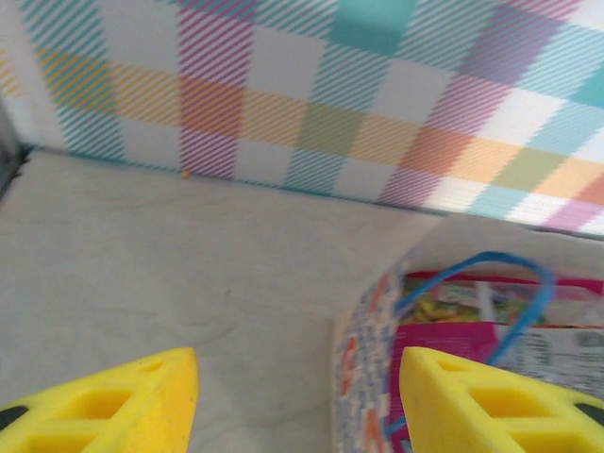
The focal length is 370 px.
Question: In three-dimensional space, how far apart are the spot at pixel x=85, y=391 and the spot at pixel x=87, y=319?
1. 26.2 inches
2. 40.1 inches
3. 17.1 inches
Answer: 3

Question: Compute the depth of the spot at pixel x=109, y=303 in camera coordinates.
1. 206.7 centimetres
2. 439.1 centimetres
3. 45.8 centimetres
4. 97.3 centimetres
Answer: 3

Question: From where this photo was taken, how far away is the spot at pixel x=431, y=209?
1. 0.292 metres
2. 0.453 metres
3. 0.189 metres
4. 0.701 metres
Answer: 4

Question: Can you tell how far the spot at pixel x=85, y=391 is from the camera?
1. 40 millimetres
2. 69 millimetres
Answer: 2

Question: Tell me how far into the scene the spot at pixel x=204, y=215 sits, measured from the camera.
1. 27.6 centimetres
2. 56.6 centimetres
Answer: 2

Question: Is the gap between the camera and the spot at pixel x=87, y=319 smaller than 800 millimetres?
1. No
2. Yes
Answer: 2

